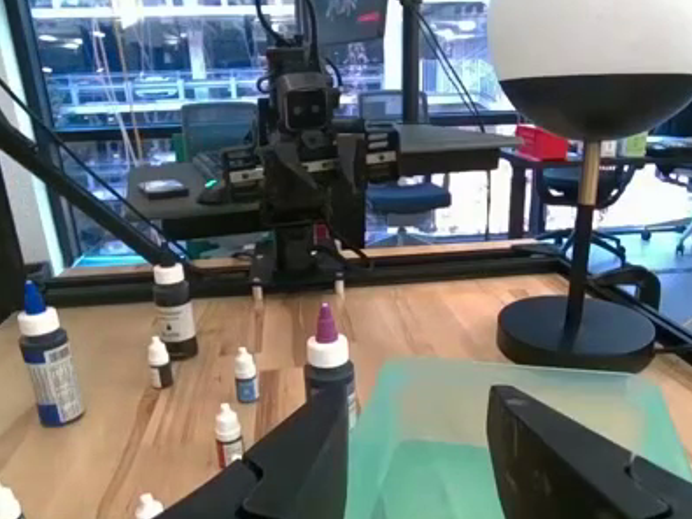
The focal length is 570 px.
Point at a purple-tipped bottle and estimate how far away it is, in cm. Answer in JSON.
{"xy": [328, 370], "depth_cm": 36.9}
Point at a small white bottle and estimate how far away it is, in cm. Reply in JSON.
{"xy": [4, 518], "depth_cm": 32.6}
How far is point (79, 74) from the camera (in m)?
3.216
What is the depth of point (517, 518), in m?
0.090
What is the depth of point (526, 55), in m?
0.457
